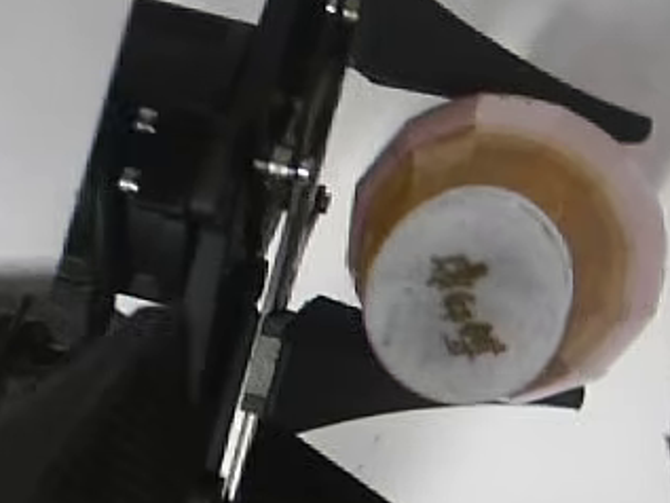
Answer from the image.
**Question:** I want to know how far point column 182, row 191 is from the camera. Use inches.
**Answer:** approximately 7.9 in

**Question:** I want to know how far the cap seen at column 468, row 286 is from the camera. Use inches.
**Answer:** approximately 5.6 in

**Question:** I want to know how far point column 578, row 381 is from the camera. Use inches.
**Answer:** approximately 7.4 in

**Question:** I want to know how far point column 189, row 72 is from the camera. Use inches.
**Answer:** approximately 8.2 in

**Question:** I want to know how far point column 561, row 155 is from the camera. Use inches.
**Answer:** approximately 7.2 in

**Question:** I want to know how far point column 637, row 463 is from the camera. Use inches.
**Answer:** approximately 14.4 in

